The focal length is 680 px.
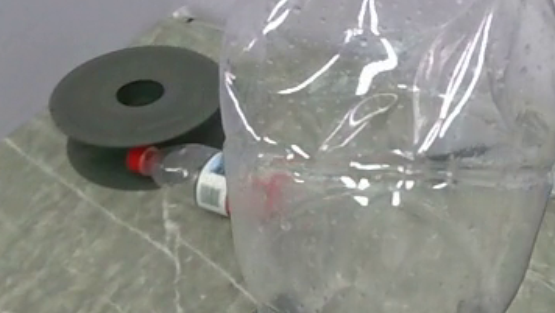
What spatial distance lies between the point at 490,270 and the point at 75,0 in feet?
3.095

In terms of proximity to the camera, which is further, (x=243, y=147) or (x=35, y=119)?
(x=35, y=119)

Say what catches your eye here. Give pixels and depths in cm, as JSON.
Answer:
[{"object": "bottle", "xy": [395, 154], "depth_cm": 8.6}, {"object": "red cap", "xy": [139, 159], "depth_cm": 79.4}]

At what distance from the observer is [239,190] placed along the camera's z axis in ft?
0.323

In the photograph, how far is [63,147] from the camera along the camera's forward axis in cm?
88.5

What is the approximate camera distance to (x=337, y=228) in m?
0.089

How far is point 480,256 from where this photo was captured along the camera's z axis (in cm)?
8.9

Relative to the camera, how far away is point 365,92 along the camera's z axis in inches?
3.47

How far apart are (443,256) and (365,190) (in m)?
0.014

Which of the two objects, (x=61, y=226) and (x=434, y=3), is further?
(x=61, y=226)

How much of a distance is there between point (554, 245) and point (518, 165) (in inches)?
26.04

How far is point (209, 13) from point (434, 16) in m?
1.086

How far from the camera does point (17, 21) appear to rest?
35.31 inches

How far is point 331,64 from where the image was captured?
90 mm

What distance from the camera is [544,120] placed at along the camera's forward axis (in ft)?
0.297

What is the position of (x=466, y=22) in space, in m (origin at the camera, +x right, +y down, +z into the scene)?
(0.025, -0.018, 0.087)

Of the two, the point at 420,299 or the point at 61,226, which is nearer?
the point at 420,299

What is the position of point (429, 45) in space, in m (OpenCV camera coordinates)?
(0.020, -0.014, 0.087)
